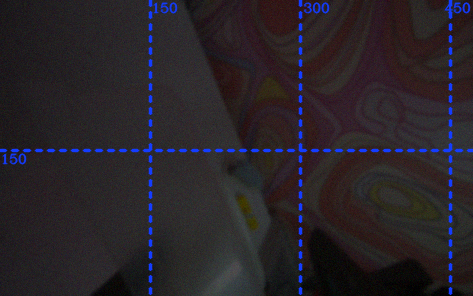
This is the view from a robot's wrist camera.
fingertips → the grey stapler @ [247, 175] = 342 millimetres
